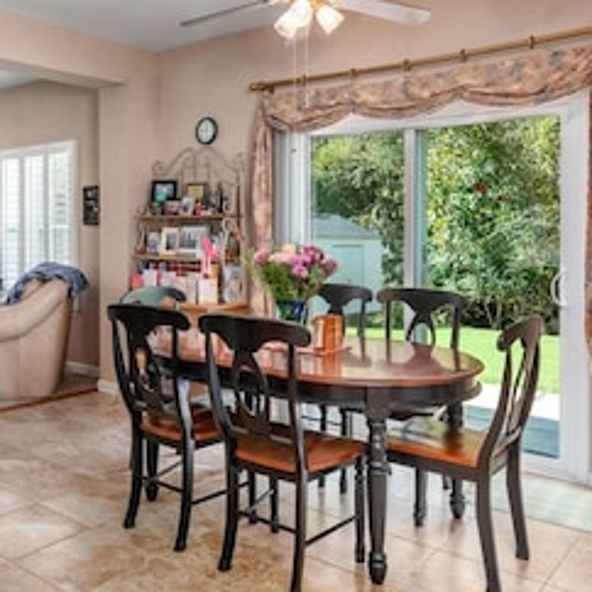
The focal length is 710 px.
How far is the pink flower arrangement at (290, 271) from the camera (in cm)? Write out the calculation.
Endpoints: (252, 268), (337, 268)
Actual size ≈ 36.8 cm
Size in the image = 337 - 252 = 85 px
Depth = focal length * actual size / size in the image = 710 * 36.8 / 85 = 307.4 cm
